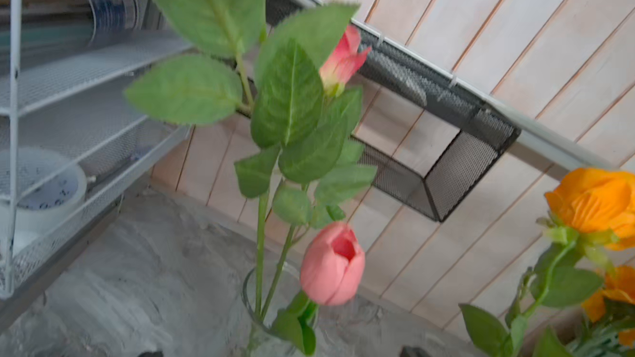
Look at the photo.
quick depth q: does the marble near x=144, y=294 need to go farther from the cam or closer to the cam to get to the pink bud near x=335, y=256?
Closer.
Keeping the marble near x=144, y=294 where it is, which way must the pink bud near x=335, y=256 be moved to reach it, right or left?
Left.
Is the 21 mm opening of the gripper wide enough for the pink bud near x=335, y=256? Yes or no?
No.
